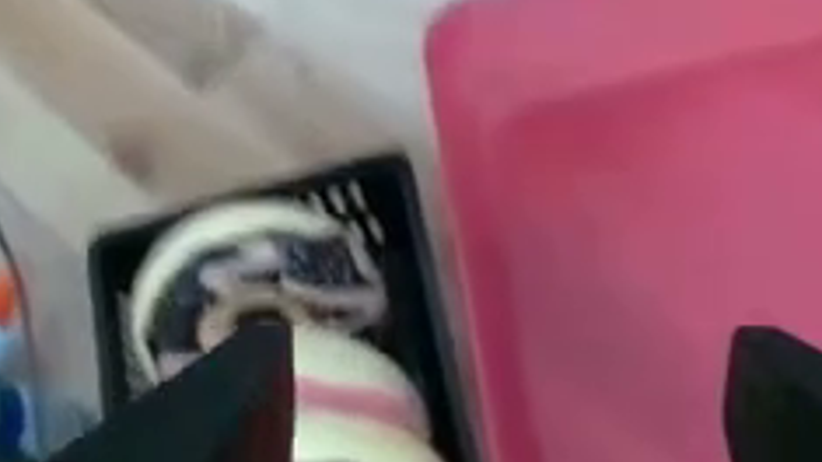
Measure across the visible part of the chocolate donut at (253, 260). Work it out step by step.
Real size ≈ 7.6 cm
Edge pixels: (131, 307), (365, 248)
Size in pixels = √((365 - 131)² + (307 - 248)²) = 241 px
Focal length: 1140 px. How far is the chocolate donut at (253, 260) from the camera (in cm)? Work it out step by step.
Depth = focal length × real size / size in pixels = 1140 × 7.6 / 241 = 36.0 cm
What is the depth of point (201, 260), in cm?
35.4
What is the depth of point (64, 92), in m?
0.471
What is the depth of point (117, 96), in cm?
46.4
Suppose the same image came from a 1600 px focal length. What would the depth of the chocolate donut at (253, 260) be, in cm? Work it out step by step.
Depth = focal length × real size / size in pixels = 1600 × 7.6 / 241 = 50.5 cm
